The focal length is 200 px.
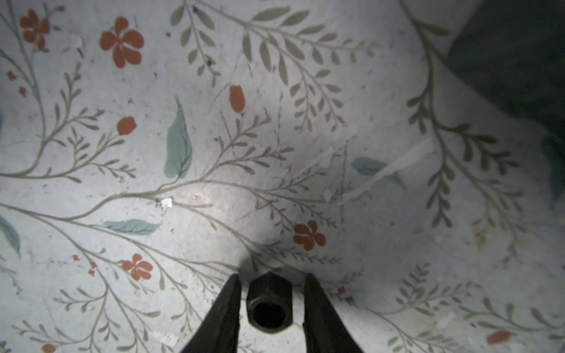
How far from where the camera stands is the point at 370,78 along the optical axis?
0.072 m

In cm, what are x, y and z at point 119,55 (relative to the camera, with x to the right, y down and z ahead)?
(-5.9, -4.3, 7.7)

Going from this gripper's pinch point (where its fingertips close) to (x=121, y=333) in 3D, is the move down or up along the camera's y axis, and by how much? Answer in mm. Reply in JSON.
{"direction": "down", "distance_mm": 37}

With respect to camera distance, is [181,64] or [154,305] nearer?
[181,64]

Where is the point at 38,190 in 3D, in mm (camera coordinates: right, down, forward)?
(-113, 9, 95)

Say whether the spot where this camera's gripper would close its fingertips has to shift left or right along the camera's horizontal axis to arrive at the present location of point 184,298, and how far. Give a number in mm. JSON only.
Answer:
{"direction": "left", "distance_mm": 45}

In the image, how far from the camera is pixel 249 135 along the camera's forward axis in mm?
81

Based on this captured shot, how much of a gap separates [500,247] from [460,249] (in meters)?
0.015

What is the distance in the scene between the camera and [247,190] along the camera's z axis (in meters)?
0.087

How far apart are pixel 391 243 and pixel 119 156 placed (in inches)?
4.91

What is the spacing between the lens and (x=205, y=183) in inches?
3.44

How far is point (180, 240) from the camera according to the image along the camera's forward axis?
0.096 meters

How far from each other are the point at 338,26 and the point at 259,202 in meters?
0.069

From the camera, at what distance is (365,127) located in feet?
0.250

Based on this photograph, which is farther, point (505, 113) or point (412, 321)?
point (412, 321)

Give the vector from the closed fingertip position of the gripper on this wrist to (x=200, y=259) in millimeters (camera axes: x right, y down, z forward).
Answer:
(-34, -11, 3)

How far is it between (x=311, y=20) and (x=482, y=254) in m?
0.113

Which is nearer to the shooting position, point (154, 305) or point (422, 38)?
point (422, 38)

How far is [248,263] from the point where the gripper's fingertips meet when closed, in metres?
0.014

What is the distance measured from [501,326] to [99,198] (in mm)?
196

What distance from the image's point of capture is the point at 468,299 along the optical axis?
90 millimetres

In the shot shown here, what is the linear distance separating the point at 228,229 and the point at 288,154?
0.140 feet

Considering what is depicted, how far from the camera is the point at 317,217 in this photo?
3.41 inches

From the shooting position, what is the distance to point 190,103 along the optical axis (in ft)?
0.261

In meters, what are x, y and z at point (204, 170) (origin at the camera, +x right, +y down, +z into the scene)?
(-0.029, -0.001, 0.086)
